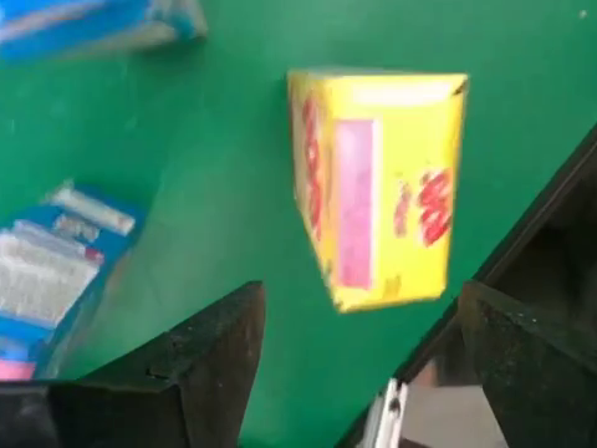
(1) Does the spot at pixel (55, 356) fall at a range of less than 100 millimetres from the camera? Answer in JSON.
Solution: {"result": false}
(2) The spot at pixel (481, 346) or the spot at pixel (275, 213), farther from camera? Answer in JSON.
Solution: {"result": "spot at pixel (275, 213)"}
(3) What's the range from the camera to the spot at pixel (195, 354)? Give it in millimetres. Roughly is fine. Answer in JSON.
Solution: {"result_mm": 67}
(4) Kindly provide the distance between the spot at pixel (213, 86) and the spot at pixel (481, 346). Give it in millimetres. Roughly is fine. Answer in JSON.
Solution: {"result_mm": 186}
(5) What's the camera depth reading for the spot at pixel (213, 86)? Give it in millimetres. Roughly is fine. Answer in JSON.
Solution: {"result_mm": 219}
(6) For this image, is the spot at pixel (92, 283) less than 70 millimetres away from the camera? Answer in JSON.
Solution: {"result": false}
